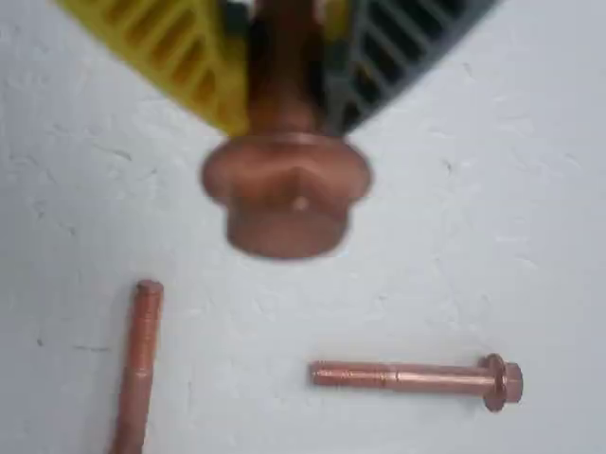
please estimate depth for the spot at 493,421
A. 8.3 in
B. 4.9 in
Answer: A
